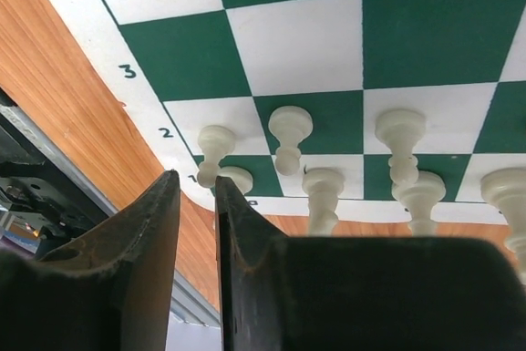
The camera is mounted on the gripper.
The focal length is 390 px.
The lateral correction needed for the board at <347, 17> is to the right.
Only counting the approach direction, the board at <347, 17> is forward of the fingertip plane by 1.1 cm.
